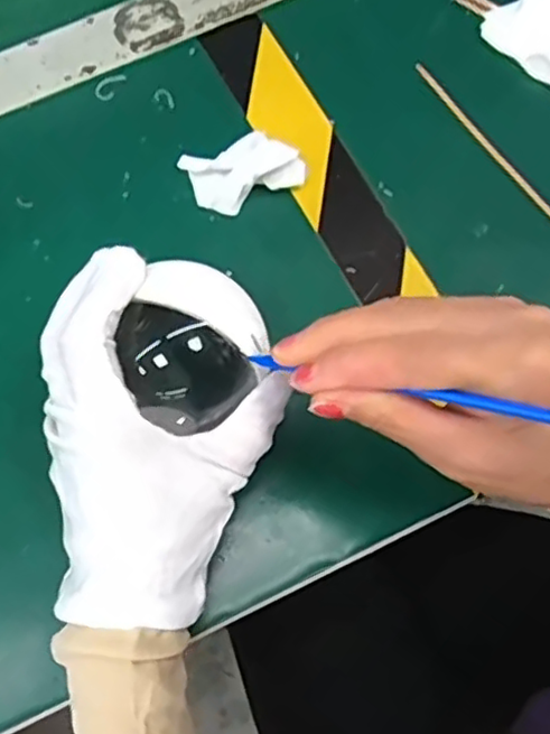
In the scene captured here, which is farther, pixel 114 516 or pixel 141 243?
pixel 141 243

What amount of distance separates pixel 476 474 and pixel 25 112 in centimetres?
31.4

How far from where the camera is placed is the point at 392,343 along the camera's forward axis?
0.811 feet

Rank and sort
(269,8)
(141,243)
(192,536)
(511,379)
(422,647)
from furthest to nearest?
(422,647)
(269,8)
(141,243)
(192,536)
(511,379)

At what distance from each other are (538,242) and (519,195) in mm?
27

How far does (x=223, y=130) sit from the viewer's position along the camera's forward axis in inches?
16.05

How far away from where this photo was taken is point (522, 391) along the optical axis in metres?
0.24

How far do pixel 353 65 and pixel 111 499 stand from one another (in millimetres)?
295

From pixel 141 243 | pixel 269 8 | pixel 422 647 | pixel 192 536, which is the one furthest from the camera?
pixel 422 647

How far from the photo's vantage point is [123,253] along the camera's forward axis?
0.917 ft

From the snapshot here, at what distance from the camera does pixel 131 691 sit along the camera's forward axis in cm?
24.4

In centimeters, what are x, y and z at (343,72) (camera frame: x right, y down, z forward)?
(3.6, -16.0, 43.1)

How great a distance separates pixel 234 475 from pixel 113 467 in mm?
48

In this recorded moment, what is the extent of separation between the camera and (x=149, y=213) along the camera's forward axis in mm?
388

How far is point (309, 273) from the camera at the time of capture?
37.7 cm

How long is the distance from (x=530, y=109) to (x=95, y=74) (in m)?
0.24

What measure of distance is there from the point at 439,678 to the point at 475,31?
1.325 feet

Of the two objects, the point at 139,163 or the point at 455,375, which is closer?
the point at 455,375

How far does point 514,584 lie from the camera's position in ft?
1.60

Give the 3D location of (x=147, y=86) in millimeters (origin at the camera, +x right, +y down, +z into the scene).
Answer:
(-73, -153, 418)

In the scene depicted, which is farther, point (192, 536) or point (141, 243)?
point (141, 243)

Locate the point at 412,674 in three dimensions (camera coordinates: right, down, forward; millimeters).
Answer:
(97, 216, 485)

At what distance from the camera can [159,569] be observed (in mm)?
256
